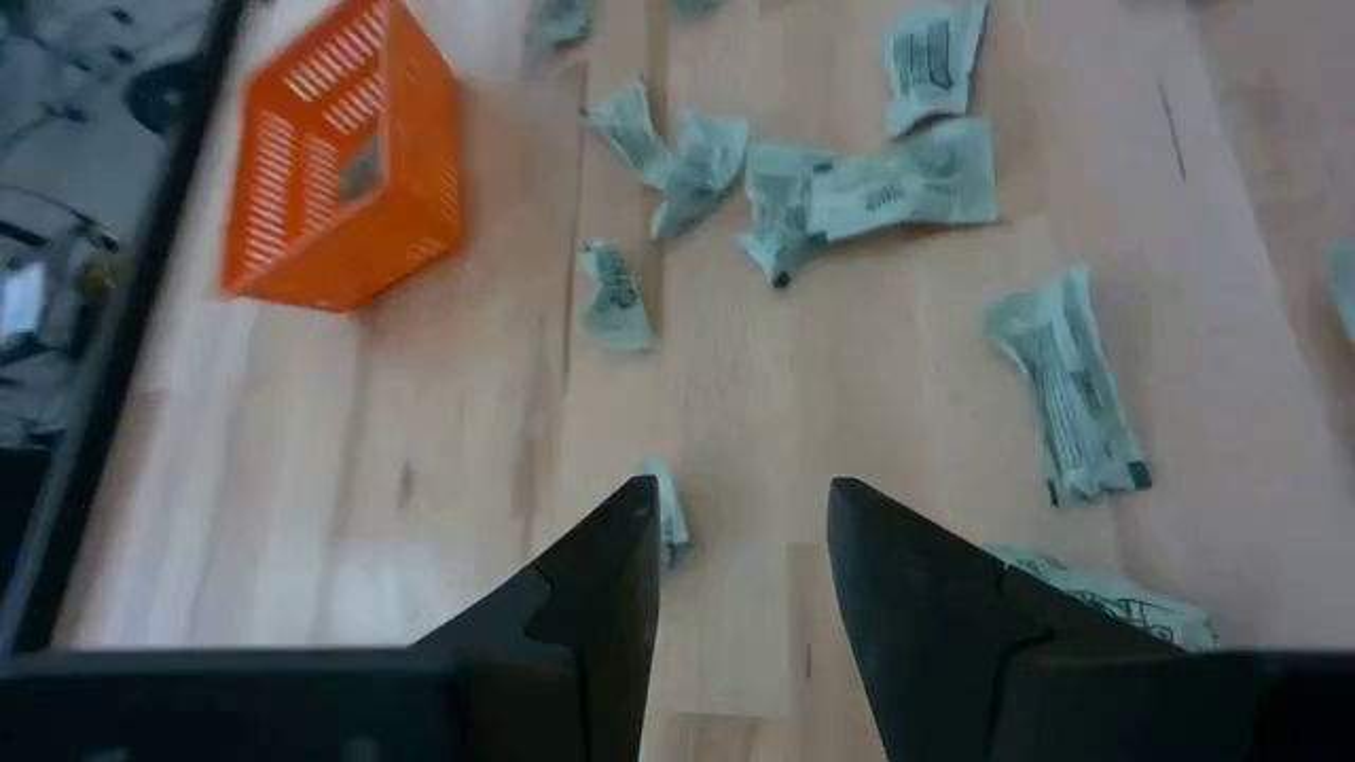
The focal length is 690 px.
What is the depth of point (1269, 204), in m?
0.175
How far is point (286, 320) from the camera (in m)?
0.382
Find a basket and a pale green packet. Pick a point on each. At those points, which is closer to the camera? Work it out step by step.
Basket: pixel (322, 233), depth ≈ 29.1 cm
Pale green packet: pixel (1042, 331), depth ≈ 18.7 cm
Depths: 18.7 < 29.1
Closer: pale green packet
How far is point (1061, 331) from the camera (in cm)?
18.4
